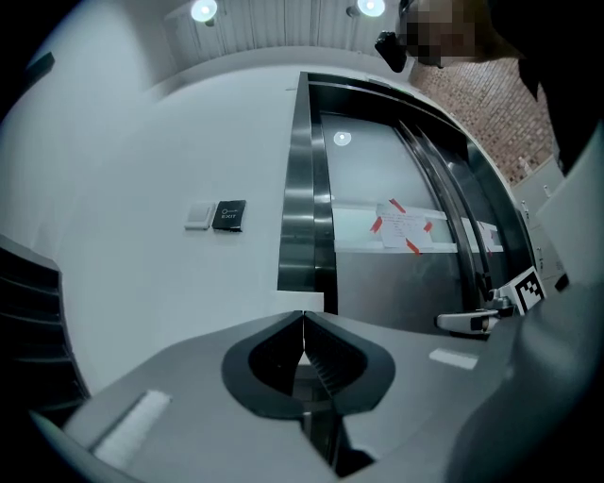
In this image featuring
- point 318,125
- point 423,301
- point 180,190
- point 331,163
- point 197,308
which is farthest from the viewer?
point 318,125

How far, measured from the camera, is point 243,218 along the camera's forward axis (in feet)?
1.22

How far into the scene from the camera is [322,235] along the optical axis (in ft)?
1.79

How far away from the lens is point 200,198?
1.283 ft

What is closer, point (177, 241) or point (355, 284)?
point (177, 241)

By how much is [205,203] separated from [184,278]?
0.751ft

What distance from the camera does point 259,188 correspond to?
1.334 feet

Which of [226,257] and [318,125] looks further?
[318,125]

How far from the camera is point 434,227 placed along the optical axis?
0.59 meters

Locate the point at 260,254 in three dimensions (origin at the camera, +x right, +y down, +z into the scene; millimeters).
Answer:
(-103, 34, 340)

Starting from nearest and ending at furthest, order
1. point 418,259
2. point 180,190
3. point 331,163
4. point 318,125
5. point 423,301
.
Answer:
1. point 180,190
2. point 423,301
3. point 418,259
4. point 331,163
5. point 318,125

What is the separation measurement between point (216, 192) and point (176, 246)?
20.5 centimetres

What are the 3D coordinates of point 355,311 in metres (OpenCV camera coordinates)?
(0.190, 0.256, 0.459)

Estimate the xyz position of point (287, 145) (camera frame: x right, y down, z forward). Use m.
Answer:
(-0.055, -0.359, 0.479)

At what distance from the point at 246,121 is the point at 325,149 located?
0.45 m

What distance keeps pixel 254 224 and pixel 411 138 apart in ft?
4.14

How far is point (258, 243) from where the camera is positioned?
13.74 inches

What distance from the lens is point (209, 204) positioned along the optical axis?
14.89 inches

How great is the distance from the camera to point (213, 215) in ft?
1.21

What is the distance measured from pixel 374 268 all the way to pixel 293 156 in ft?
1.62

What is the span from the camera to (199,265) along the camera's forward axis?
0.32m

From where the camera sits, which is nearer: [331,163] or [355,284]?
[355,284]

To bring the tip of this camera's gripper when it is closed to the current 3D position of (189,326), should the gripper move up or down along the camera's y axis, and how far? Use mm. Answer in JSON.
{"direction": "down", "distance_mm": 163}

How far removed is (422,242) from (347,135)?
2.706 feet

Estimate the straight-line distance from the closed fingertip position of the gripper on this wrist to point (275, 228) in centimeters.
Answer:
27.8

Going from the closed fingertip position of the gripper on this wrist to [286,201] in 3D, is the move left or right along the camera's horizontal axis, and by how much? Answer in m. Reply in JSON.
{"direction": "left", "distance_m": 0.046}

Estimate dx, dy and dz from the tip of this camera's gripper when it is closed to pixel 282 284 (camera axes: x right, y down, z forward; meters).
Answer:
(-0.046, 0.033, 0.160)
